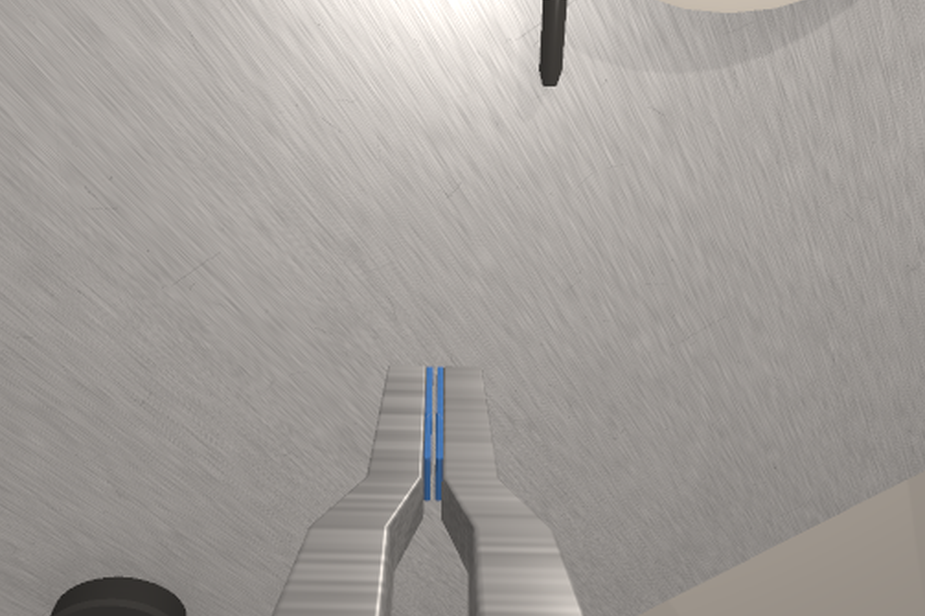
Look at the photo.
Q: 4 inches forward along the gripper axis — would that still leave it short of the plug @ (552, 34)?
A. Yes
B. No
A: A
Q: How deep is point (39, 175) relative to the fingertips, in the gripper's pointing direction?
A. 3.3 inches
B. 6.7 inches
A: B
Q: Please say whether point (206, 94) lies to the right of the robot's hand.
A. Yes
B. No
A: B
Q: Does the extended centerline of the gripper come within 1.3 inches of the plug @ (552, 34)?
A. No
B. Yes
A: A
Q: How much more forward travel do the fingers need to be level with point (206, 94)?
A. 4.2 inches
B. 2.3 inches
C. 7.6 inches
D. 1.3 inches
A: C
